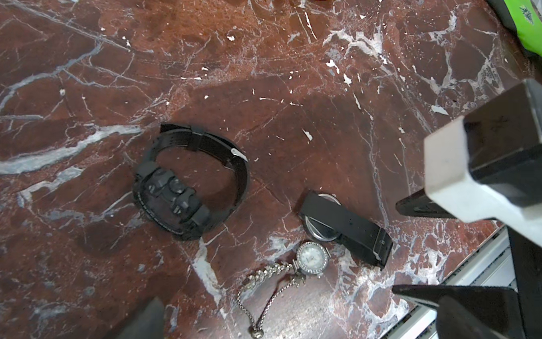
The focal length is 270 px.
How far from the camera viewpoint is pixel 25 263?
0.602 ft

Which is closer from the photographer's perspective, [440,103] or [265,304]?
[265,304]

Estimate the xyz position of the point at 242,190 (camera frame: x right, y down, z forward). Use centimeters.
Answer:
(-2.0, 1.5, 20.7)

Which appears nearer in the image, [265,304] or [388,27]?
[265,304]

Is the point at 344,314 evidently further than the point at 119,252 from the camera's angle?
Yes

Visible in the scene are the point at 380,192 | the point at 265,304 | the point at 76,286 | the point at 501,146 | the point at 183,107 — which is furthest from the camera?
the point at 380,192

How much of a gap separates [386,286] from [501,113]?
19.8 centimetres

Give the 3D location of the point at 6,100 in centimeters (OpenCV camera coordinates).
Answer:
(-17.5, -4.4, 20.2)

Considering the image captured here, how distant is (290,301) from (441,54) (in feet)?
1.164

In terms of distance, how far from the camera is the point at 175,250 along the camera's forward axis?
20.5 centimetres

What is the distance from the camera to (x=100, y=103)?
216 mm

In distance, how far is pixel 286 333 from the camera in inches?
8.24

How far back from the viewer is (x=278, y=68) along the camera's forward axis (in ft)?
0.873

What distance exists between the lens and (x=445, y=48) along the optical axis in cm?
34.9

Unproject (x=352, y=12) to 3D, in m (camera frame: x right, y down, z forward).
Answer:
(0.102, -0.181, 0.315)

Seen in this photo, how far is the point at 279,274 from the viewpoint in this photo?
0.218m

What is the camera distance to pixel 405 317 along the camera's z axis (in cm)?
23.7

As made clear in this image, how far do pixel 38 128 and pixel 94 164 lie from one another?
40 mm

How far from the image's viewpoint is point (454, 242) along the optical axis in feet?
0.893

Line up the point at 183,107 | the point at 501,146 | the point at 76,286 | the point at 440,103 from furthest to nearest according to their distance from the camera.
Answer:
the point at 440,103, the point at 183,107, the point at 76,286, the point at 501,146

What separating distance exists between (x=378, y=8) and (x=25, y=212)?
1.287ft

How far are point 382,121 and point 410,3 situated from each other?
194 mm
